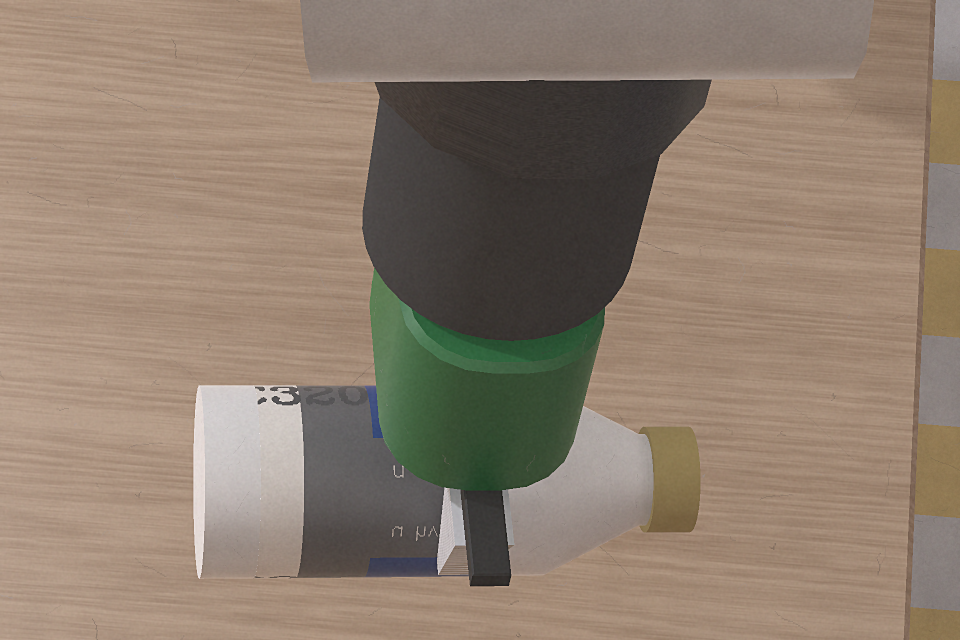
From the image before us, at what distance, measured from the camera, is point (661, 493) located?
34.23 inches

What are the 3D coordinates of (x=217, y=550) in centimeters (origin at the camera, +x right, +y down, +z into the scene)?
(-7.1, 6.2, 84.6)

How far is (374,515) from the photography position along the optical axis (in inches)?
33.32

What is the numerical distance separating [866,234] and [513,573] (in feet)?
0.73

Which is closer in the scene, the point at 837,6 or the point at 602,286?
the point at 837,6

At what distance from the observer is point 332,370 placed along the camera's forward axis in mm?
1016

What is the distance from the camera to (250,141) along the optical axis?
1045 millimetres

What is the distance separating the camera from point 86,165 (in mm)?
1042

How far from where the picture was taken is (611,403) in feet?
3.32

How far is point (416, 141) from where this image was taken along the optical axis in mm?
723

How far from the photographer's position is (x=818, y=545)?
994mm

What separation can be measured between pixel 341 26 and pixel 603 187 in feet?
0.34

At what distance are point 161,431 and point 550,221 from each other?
1.022 ft

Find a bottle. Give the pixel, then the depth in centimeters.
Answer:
[379, 518], 84.7 centimeters

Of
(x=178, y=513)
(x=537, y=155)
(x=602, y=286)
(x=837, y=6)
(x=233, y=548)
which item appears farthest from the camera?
(x=178, y=513)

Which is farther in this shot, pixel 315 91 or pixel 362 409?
pixel 315 91

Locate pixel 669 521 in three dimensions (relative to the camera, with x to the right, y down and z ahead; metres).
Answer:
(0.053, 0.056, 0.875)
